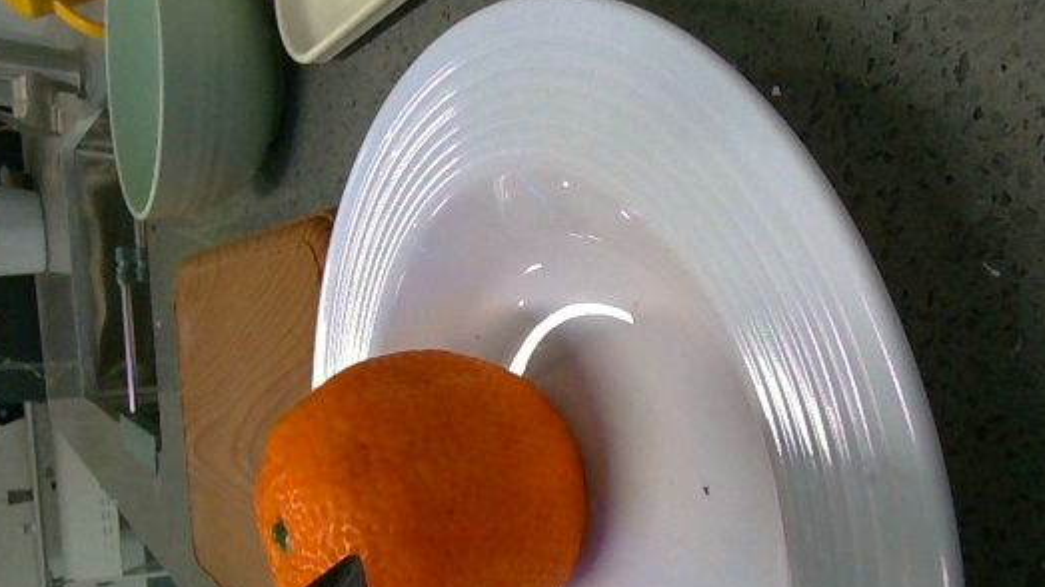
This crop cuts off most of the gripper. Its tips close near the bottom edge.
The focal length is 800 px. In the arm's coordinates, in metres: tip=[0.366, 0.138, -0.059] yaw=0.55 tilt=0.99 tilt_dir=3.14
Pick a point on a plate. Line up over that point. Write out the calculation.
Plate: at (774, 370)
Spot straight below the gripper: (796, 550)
Offset right in the image ≈ -0.004 m
Offset up in the image ≈ 0.026 m
Image right, in the arm's axes = (cos(yaw), sin(yaw)) = (cos(0.55), sin(0.55)) = (0.853, 0.523)
Image up, in the arm's axes = (-sin(yaw), cos(yaw)) = (-0.523, 0.853)
Move = offset right × image right + offset up × image up = -0.004 × (0.853, 0.523) + 0.026 × (-0.523, 0.853) = (-0.017, 0.020) m
New position = tip + move = (0.366, 0.138) + (-0.017, 0.020) = (0.349, 0.158) m
Distance to move = √((-0.017)² + 0.020²) = 0.026 m
Lined up already (within 0.02 m)? 0.026 ≥ 0.02, so no
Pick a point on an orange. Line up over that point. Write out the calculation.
Orange: at (424, 512)
Spot straight below the gripper: (796, 550)
Offset right in the image ≈ -0.073 m
Offset up in the image ≈ -0.004 m
Image right, in the arm's axes = (cos(yaw), sin(yaw)) = (cos(0.55), sin(0.55)) = (0.853, 0.523)
Image up, in the arm's axes = (-sin(yaw), cos(yaw)) = (-0.523, 0.853)
Move = offset right × image right + offset up × image up = -0.073 × (0.853, 0.523) + (-0.004) × (-0.523, 0.853) = (-0.060, -0.042) m
New position = tip + move = (0.366, 0.138) + (-0.060, -0.042) = (0.306, 0.096) m
Distance to move = √((-0.060)² + (-0.042)²) = 0.073 m
Lined up already (within 0.02 m)? 0.073 ≥ 0.02, so no
